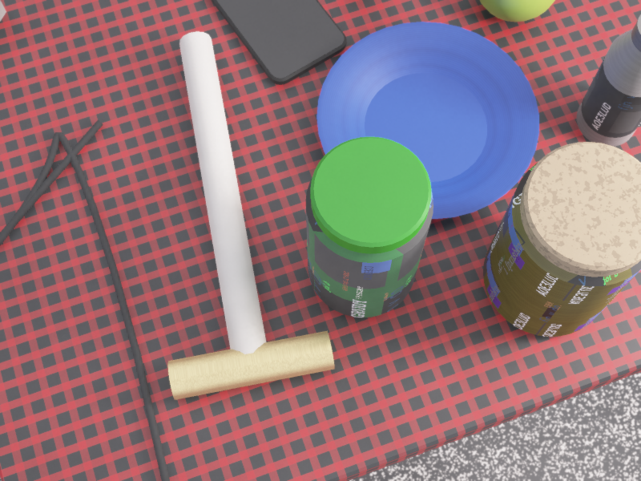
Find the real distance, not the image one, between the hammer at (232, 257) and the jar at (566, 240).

approximately 9.2 inches

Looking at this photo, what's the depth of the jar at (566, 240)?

approximately 21.8 inches

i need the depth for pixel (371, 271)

approximately 22.9 inches

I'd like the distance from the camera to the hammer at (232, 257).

approximately 26.3 inches

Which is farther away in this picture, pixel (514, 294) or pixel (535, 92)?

pixel (535, 92)

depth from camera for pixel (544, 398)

approximately 25.9 inches

